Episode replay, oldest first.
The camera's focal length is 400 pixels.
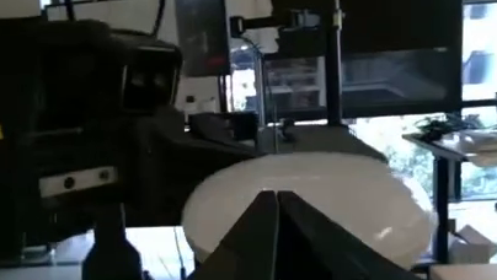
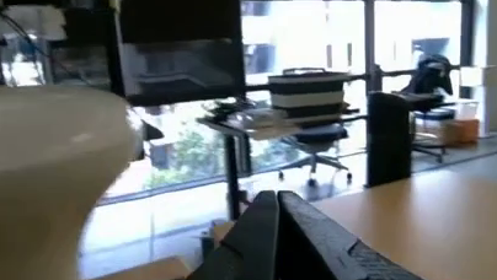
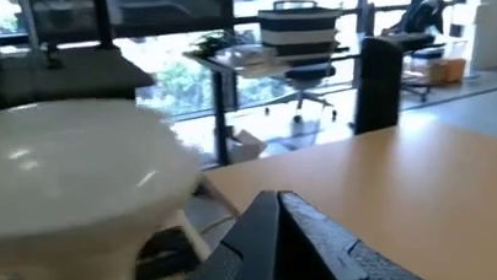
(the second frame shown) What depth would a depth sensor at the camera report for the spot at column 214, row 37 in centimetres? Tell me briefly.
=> The depth is 333 centimetres.
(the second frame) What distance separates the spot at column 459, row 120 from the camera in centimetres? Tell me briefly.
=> I'd say 389 centimetres.
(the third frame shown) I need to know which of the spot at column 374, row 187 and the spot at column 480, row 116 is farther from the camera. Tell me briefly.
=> The more distant is the spot at column 480, row 116.
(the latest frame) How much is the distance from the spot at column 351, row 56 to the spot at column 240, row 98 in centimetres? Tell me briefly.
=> Looks like 138 centimetres.
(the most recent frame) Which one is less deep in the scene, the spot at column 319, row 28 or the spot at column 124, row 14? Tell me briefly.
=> I'd say the spot at column 319, row 28.
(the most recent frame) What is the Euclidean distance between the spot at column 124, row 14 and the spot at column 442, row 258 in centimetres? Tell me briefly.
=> Around 298 centimetres.
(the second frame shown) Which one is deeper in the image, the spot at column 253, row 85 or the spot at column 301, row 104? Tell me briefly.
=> The farther one is the spot at column 253, row 85.
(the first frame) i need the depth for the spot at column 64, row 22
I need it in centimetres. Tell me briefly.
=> 27 centimetres, roughly.
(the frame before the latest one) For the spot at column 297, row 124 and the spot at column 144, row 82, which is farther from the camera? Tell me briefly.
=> The spot at column 144, row 82 lies farther out.
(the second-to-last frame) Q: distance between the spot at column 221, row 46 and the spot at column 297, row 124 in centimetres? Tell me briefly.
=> I'd say 158 centimetres.
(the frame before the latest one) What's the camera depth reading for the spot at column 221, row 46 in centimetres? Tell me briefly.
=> Somewhere near 338 centimetres.
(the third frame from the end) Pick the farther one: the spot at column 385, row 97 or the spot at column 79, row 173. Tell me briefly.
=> That would be the spot at column 385, row 97.
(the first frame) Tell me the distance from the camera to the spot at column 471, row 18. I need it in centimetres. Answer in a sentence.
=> The camera is 306 centimetres from the spot at column 471, row 18.
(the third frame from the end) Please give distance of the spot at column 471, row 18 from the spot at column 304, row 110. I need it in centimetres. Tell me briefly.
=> ~145 centimetres
